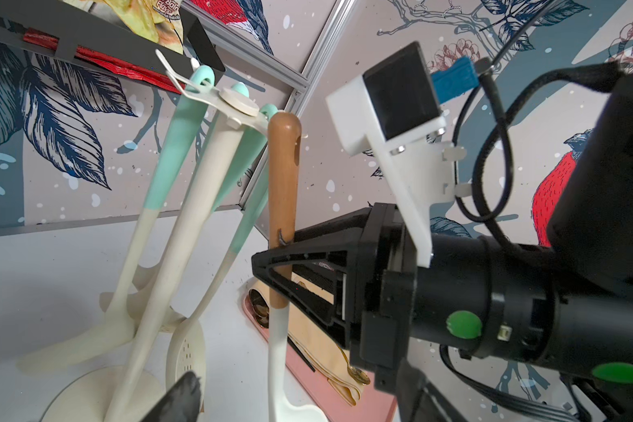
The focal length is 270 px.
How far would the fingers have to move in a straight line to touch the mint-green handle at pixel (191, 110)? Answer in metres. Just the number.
0.173
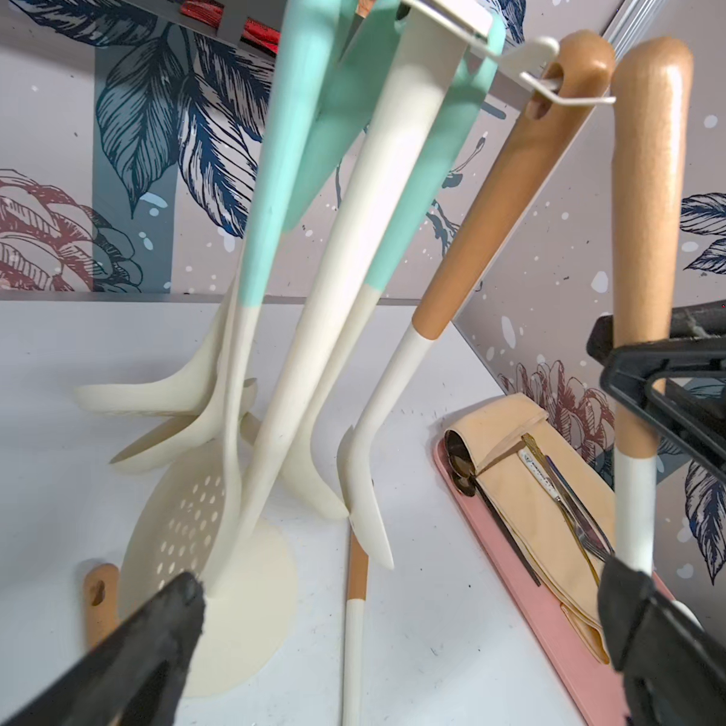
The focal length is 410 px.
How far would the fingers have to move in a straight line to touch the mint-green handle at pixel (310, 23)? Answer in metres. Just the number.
0.146
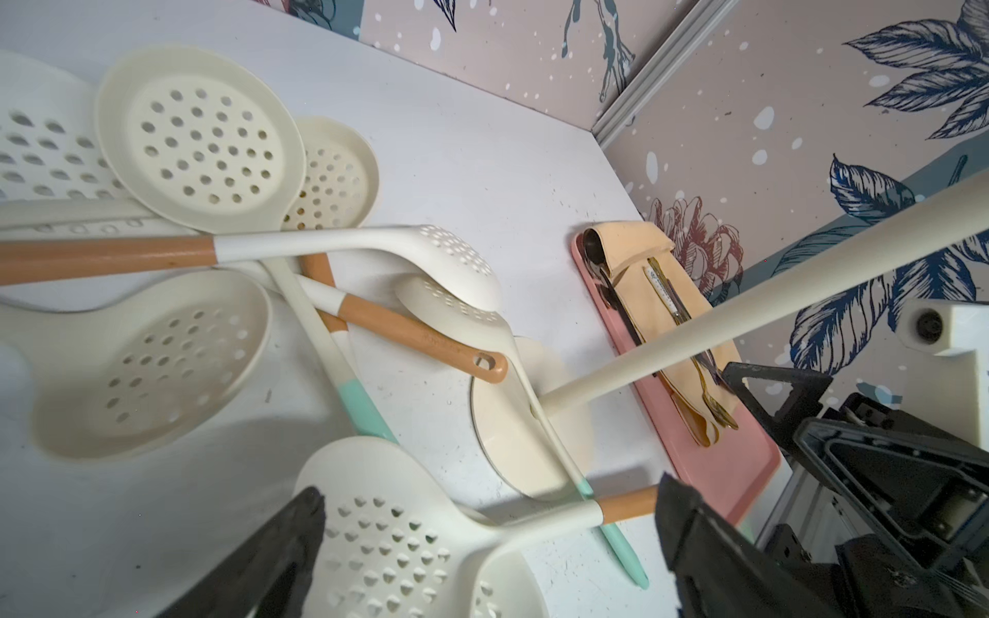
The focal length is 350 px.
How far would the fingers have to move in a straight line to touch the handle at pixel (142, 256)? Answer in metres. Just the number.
0.214
